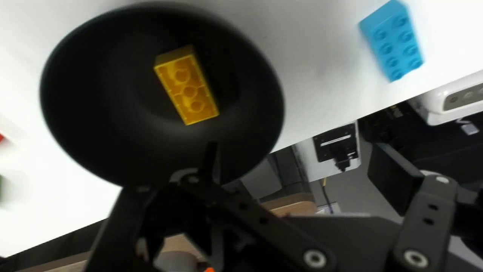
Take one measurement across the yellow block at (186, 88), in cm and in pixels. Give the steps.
Physical size ≈ 6.0 cm
Edge pixels: (170, 51), (200, 121)
Size in pixels = √((200 - 170)² + (121 - 51)²) = 76 px
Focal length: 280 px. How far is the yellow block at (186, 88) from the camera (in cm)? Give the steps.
Distance from the camera = focal length × physical size / size in pixels = 280 × 6.0 / 76 = 22.1 cm
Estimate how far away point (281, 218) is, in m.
0.087
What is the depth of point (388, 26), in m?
0.225
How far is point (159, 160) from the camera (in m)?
0.268
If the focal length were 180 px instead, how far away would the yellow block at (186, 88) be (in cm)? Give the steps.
Distance from the camera = focal length × physical size / size in pixels = 180 × 6.0 / 76 = 14.2 cm
